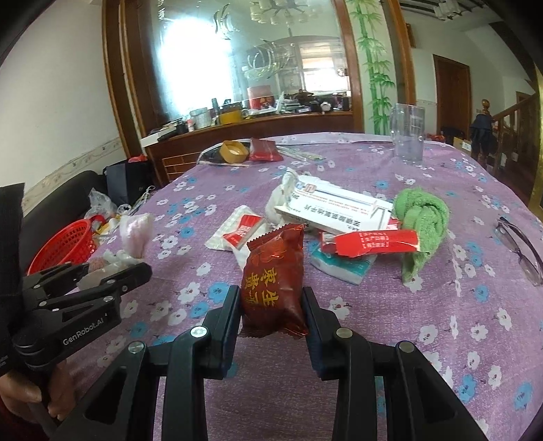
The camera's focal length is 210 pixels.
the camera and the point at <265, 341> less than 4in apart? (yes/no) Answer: No
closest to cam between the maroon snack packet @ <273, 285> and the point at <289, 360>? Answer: maroon snack packet @ <273, 285>
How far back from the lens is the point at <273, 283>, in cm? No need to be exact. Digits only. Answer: 10
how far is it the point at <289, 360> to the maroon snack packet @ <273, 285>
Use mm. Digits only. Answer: 71
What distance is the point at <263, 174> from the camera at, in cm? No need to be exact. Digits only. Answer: 45
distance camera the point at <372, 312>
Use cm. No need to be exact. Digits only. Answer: 15
